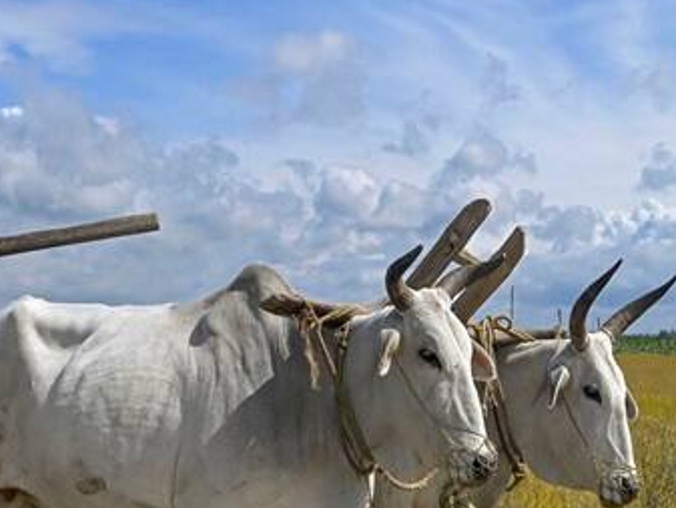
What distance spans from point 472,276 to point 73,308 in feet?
6.47

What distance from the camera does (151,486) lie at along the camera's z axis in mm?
5340

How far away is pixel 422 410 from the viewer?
5.23m

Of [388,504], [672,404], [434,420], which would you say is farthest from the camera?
[672,404]

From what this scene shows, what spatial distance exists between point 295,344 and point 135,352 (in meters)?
0.74

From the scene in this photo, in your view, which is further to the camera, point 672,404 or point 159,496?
point 672,404

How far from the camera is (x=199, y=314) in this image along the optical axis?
19.0 feet

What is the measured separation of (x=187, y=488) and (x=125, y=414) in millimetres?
445

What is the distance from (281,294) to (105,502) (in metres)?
1.24

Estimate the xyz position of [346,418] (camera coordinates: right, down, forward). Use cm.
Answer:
(3, 72, 535)

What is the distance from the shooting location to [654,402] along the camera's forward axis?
105 feet

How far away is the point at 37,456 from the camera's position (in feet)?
18.5

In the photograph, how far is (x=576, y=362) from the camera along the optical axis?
651 cm

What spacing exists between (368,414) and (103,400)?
1.19 m

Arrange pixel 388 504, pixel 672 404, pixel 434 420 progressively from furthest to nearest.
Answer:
pixel 672 404, pixel 388 504, pixel 434 420

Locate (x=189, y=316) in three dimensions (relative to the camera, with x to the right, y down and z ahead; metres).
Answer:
(-0.70, 0.30, 5.80)

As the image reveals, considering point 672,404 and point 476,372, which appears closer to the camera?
point 476,372

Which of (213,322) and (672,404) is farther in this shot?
(672,404)

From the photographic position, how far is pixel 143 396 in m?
5.42

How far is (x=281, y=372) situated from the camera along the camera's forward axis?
5489 mm

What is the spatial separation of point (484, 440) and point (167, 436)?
4.48ft

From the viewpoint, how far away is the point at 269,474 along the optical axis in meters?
5.27

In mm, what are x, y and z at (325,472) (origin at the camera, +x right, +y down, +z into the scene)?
(-53, 967, 5422)
